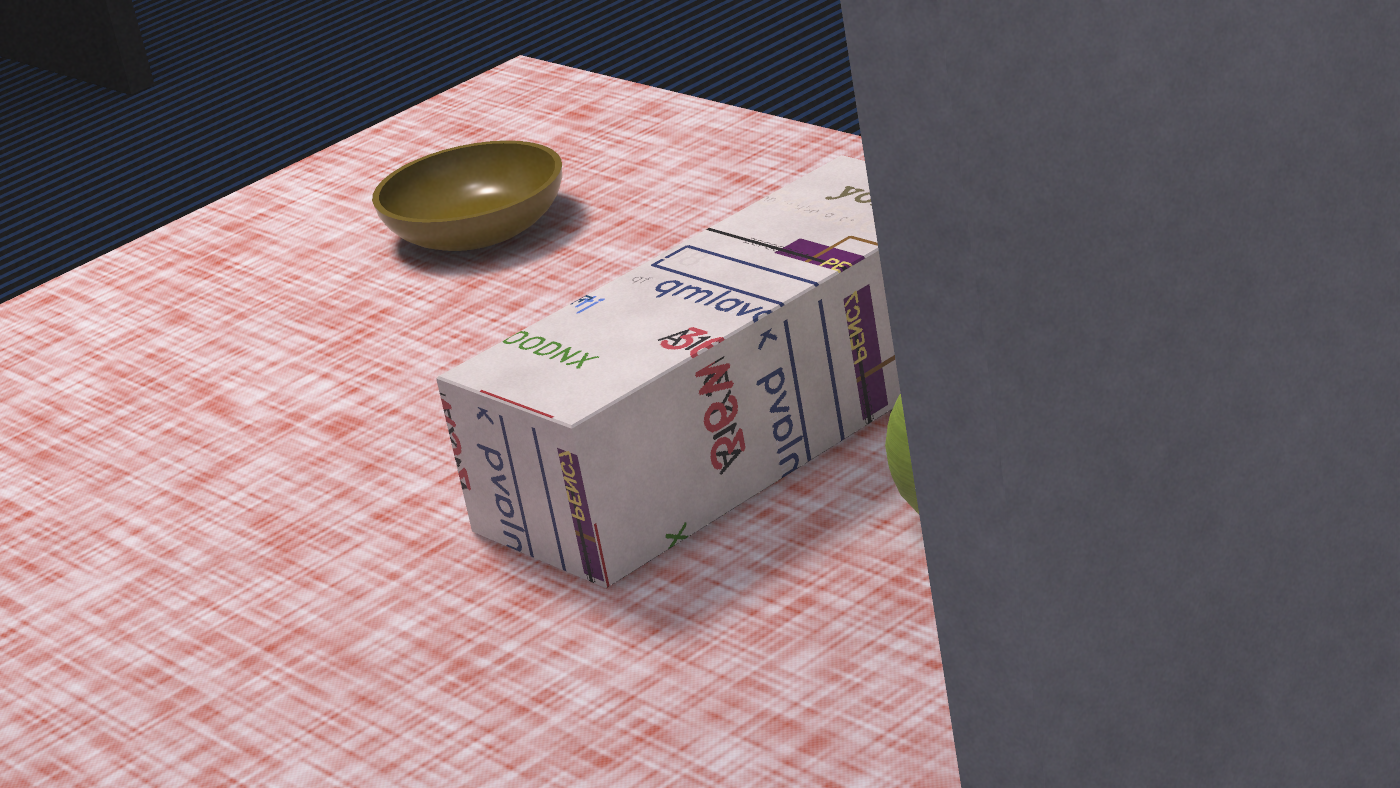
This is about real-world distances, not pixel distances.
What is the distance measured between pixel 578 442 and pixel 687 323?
0.241 ft

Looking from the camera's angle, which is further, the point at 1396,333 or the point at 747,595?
the point at 747,595

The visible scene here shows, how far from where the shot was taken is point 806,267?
40.99 inches

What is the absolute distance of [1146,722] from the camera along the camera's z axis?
1.631ft

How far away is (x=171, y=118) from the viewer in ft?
13.09

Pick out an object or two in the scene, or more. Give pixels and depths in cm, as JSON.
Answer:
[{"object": "bowl", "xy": [469, 194], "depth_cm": 130.2}]

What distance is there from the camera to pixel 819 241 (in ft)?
3.47

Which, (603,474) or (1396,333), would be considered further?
(603,474)

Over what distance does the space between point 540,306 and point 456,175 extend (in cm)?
12.8

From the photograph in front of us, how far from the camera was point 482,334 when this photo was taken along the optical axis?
118.6cm

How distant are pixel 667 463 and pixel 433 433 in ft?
0.49

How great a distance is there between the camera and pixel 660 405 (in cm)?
98.9

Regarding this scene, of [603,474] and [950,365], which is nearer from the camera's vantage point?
[950,365]

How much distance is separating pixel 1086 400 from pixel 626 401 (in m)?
0.52

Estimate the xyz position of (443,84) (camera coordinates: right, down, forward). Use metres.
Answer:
(-0.342, -0.413, 3.929)

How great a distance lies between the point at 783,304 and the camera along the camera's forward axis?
101.9 centimetres

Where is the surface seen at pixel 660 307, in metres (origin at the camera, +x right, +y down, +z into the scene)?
(-0.014, -0.030, 1.032)

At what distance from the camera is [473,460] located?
40.13 inches
